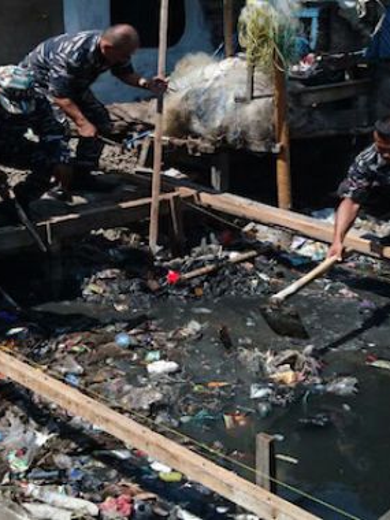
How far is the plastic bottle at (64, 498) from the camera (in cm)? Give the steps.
Edges: (21, 486), (98, 512)
Real span: about 40.1 cm
Span in the image = sqrt((98 - 21)^2 + (512 - 486)^2) = 81 px
Focal length: about 840 px
Depth = focal length * real span / span in the image = 840 * 40.1 / 81 = 415.9 cm
